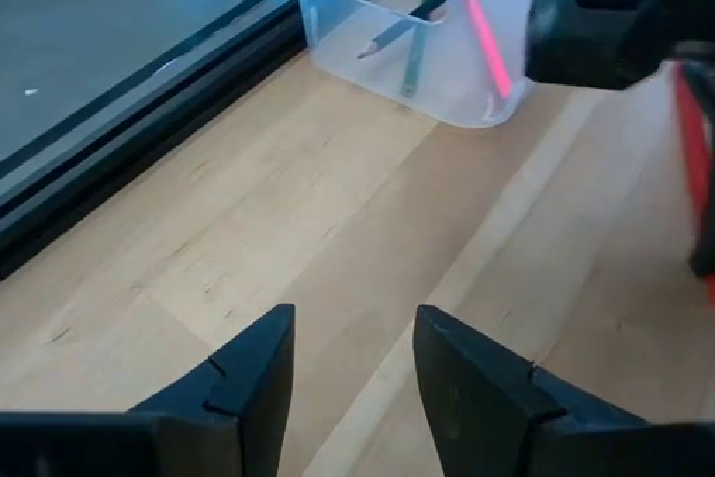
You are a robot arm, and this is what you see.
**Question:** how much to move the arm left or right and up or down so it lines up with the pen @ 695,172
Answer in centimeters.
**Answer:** 16.9 cm to the right, 1.5 cm up

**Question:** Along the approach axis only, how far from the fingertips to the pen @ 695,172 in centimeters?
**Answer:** 11.7 cm

